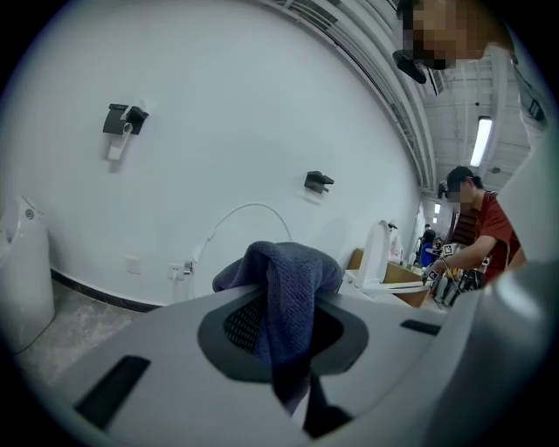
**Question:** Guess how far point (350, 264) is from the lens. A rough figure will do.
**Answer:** ~1293 mm.

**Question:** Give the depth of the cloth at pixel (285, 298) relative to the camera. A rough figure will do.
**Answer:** ~70 mm.

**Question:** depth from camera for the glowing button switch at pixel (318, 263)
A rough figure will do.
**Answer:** Not found.

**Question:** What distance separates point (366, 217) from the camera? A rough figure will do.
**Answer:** ~1317 mm.

